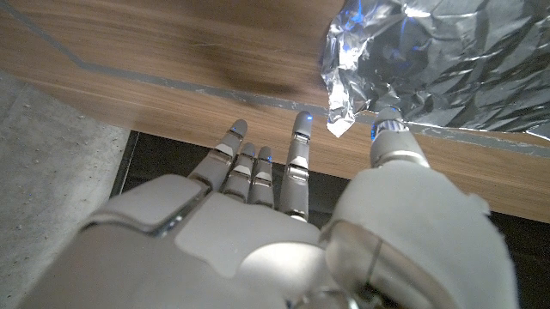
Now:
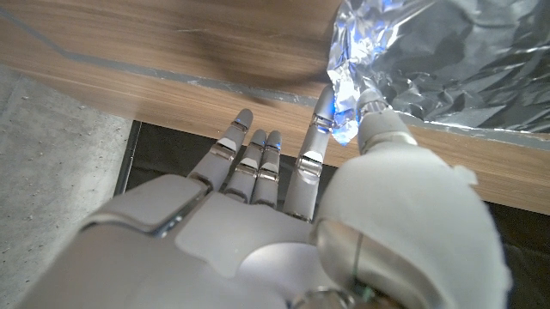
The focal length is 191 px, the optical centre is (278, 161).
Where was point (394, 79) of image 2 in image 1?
[376, 83]
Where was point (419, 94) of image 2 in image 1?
[397, 97]
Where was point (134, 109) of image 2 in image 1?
[134, 118]
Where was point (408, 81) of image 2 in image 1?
[387, 85]
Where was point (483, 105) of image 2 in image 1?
[447, 106]
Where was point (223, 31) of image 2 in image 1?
[234, 45]
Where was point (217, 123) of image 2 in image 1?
[216, 131]
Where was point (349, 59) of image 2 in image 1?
[339, 66]
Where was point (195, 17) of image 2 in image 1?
[212, 34]
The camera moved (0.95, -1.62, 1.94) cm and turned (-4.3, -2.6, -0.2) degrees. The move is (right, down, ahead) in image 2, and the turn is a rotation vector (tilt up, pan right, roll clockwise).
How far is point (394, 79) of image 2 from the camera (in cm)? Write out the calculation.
Match in image 1: (376, 83)
Lens distortion: small, but non-square pixels can throw off triangulation
Estimated depth ≈ 12.9 cm
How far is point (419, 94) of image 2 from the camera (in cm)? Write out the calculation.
Match in image 1: (397, 97)
Lens distortion: small, but non-square pixels can throw off triangulation
Estimated depth ≈ 13.5 cm
